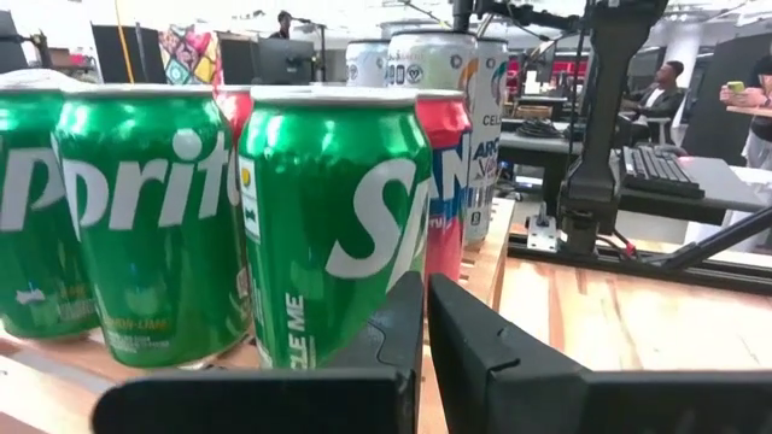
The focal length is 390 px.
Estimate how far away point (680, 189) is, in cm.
83.6
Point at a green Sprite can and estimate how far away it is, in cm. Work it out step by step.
Location: (46, 300)
Opposite edges: (49, 88), (49, 338)
Size in pixels = 338 - 88 = 250 px
True size ≈ 11.6 cm
Distance from the camera = focal length * true size / size in pixels = 390 * 11.6 / 250 = 18.1 cm
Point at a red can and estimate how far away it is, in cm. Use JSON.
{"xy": [443, 116], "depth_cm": 17.9}
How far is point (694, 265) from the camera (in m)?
0.602
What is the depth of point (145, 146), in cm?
13.8
